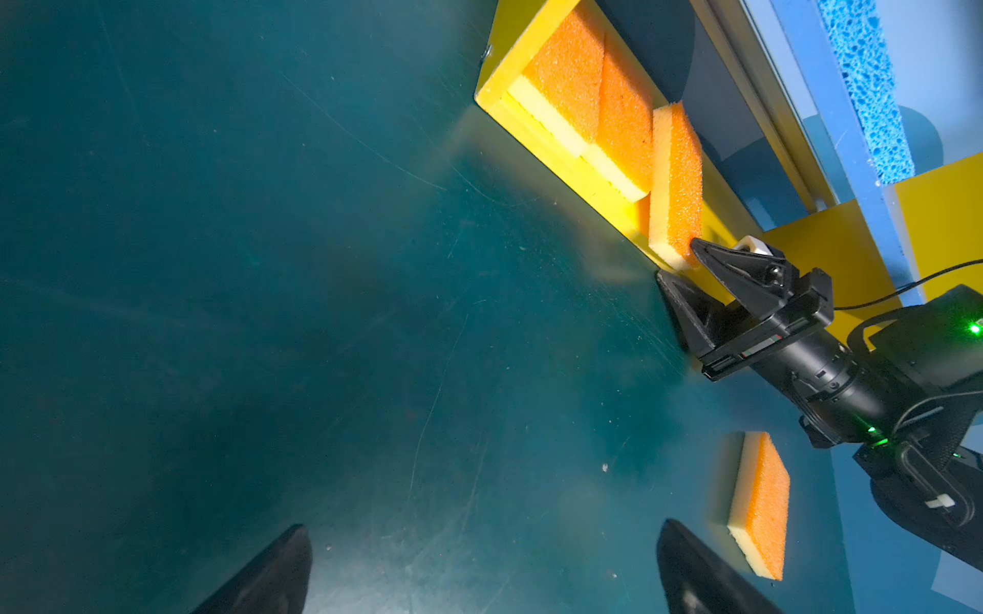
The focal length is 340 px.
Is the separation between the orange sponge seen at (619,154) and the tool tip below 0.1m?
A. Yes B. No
B

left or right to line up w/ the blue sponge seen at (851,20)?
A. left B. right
B

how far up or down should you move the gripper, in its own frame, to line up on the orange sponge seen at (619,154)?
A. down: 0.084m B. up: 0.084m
B

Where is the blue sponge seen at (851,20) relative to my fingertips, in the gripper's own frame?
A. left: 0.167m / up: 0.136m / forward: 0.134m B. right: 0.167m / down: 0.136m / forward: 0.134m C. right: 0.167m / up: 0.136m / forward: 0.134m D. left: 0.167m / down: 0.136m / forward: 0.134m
C

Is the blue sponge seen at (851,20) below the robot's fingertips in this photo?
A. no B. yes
A

